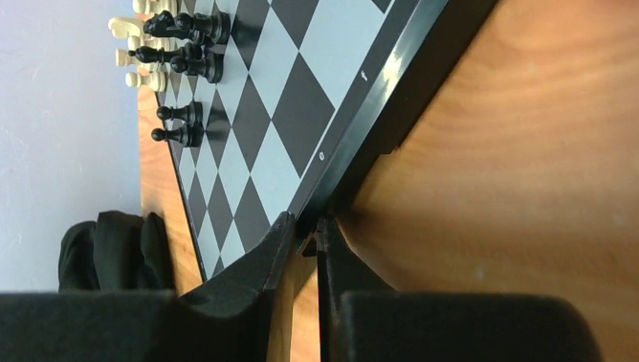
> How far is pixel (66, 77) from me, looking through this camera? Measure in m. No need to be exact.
0.53 m
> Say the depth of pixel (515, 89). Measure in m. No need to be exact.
0.09 m
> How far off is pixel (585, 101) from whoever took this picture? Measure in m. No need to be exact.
0.08 m
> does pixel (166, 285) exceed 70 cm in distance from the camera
no
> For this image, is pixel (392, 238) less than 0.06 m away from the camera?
no
